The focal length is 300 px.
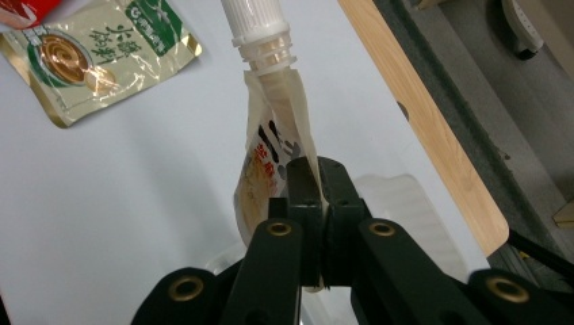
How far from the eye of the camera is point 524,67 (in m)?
1.51

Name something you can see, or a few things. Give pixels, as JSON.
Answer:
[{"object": "pouch", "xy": [271, 144]}]

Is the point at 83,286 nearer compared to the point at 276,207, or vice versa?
the point at 276,207

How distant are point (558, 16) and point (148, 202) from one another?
1.41 meters

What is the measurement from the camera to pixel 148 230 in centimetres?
30.1

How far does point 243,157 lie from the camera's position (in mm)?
348

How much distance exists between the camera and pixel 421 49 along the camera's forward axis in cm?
134.9

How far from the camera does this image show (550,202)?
1.30 meters

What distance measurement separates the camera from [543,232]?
1248 millimetres

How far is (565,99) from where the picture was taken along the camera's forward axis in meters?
1.52

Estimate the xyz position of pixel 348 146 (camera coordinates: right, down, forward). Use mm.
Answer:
(82, -20, 391)

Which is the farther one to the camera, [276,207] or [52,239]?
[52,239]

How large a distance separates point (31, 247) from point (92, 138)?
0.12 meters

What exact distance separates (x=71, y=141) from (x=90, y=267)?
0.13 m

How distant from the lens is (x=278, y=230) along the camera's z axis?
72 mm

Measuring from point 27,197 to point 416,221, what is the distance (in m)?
0.39

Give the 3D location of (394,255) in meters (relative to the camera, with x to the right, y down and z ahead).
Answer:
(0.023, 0.019, 0.061)

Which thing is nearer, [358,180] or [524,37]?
[358,180]
